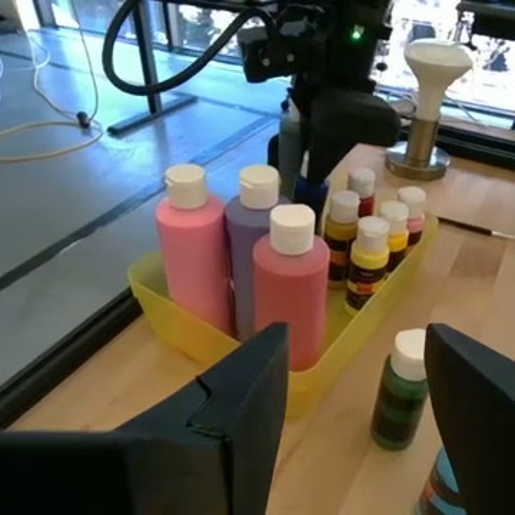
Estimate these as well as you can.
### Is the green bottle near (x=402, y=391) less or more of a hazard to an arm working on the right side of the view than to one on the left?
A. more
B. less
A. more

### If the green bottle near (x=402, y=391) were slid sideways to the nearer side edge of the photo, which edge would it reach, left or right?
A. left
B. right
B. right

